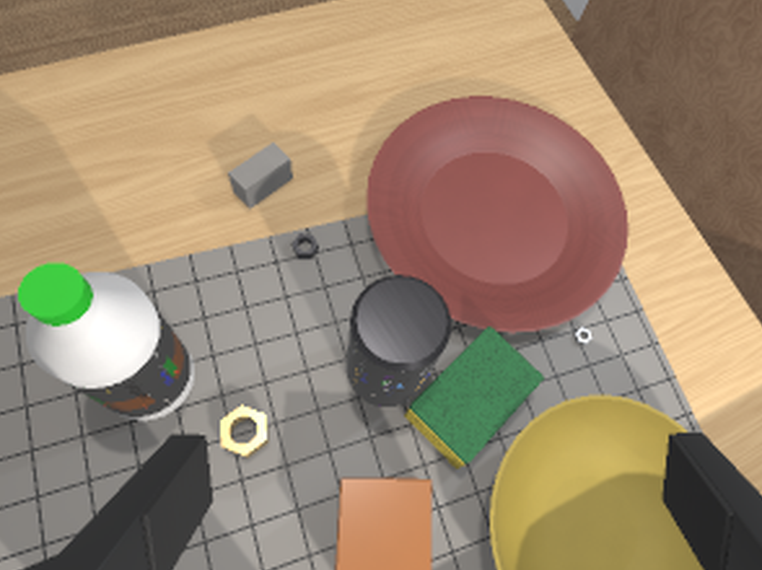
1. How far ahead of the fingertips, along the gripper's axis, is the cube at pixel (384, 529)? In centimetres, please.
21.7cm
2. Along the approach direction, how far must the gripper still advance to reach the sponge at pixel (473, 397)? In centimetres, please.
29.9cm
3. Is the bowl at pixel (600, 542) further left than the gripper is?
No
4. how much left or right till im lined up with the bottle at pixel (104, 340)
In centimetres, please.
Left: 18.4cm
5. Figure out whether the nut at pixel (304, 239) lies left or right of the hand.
Left
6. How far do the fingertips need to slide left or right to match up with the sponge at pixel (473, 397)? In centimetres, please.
Right: 2.7cm
